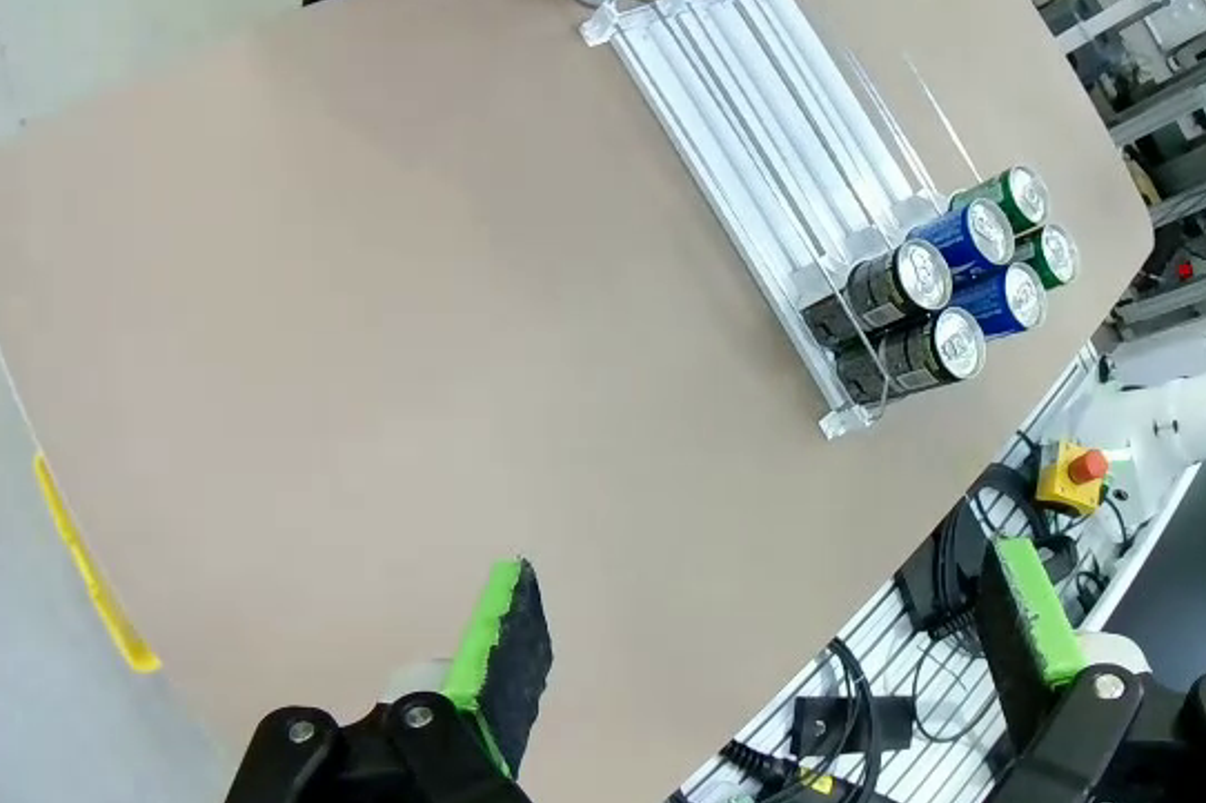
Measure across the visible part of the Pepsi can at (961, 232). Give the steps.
Physical span ≈ 5.3 cm
Opposite edges: (950, 210), (982, 274)
Apparent span = √((982 − 950)² + (274 − 210)²) = 72 px
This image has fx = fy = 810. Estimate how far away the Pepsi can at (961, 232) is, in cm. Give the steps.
Distance = focal length × physical span ÷ apparent span = 810 × 5.3 ÷ 72 = 59.6 cm
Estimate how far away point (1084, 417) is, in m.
1.012
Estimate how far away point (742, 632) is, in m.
0.551
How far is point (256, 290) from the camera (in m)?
0.436
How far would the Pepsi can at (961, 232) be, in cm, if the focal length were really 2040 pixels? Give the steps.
Distance = focal length × physical span ÷ apparent span = 2040 × 5.3 ÷ 72 = 150.2 cm
